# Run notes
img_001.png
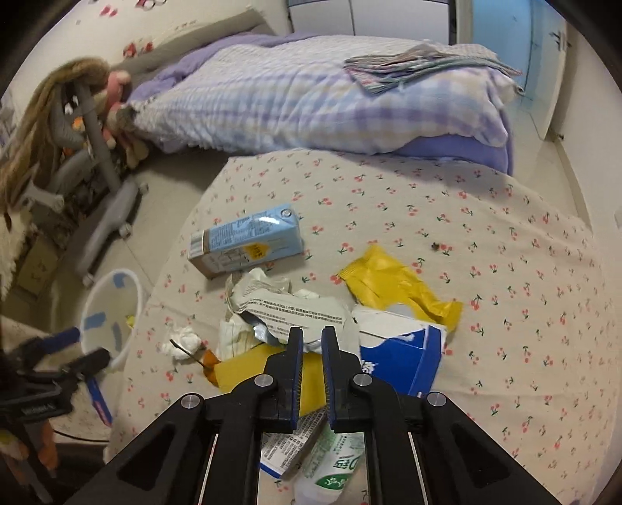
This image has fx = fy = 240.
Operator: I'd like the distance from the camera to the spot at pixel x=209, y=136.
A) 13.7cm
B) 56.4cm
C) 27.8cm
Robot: B
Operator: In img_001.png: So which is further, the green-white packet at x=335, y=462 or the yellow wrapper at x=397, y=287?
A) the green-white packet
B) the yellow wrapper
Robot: B
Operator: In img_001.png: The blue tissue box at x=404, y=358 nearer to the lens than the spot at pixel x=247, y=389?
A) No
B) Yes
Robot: A
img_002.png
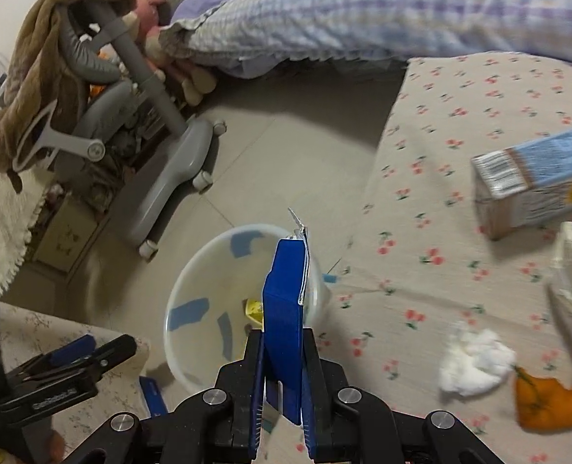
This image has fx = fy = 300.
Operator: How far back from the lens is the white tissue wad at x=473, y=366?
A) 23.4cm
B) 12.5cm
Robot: B
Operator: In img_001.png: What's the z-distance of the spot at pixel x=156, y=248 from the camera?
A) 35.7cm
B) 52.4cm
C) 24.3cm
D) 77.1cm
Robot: D
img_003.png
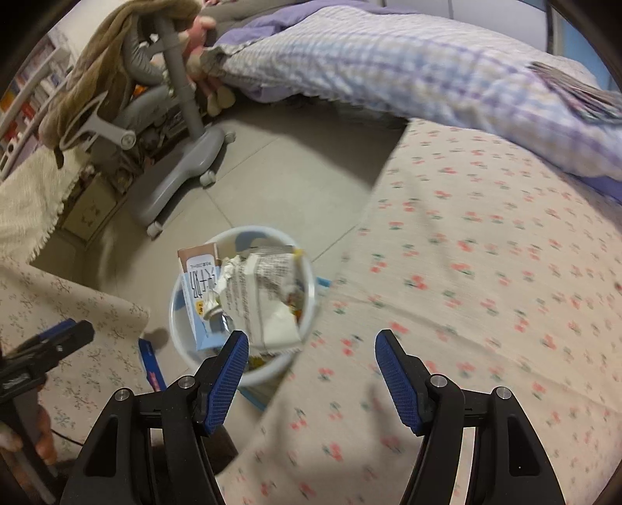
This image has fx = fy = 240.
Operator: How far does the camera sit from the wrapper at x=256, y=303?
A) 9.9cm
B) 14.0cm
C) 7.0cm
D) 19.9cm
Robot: D
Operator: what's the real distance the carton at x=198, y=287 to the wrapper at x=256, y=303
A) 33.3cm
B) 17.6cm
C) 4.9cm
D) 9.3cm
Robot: D
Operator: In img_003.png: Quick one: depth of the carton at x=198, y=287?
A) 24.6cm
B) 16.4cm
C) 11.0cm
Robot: A
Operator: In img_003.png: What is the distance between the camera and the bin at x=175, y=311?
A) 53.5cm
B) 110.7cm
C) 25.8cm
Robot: C
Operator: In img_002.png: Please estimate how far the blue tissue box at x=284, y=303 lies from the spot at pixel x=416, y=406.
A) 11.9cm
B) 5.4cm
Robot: A
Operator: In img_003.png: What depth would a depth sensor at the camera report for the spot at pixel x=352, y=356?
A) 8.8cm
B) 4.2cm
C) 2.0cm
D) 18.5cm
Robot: D
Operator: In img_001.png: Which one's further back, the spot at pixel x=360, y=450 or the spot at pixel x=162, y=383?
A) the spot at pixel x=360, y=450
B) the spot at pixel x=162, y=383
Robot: B
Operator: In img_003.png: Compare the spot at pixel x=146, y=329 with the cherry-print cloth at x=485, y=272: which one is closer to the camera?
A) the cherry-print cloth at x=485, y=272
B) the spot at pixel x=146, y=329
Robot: A
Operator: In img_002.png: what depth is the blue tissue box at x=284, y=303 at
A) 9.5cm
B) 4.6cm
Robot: A
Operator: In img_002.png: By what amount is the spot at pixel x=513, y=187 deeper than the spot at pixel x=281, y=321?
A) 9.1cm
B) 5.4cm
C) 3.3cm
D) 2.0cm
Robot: C
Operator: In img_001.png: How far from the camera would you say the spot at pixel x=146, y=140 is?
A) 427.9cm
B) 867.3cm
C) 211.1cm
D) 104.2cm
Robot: D
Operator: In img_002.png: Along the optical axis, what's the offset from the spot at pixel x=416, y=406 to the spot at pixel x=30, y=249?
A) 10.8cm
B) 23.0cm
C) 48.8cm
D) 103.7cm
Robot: D
